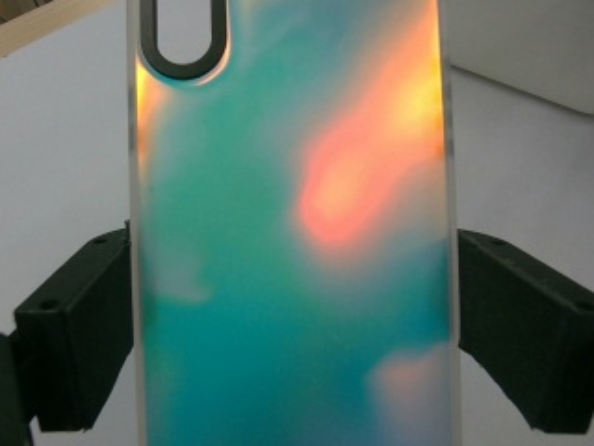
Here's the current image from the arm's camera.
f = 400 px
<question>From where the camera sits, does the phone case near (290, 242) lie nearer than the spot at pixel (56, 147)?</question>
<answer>yes</answer>
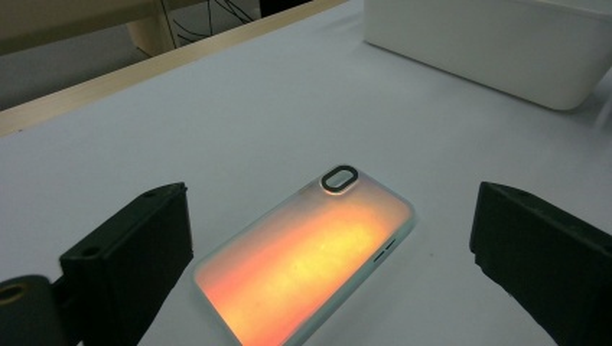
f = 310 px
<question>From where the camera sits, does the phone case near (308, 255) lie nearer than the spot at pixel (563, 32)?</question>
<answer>yes</answer>
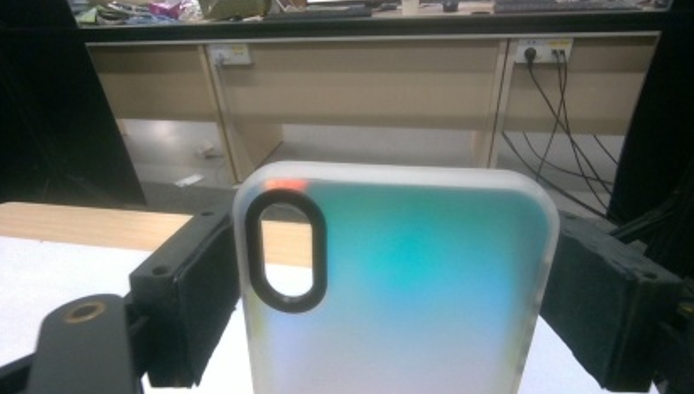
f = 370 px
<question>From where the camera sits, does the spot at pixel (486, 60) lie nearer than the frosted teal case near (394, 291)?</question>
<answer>no</answer>
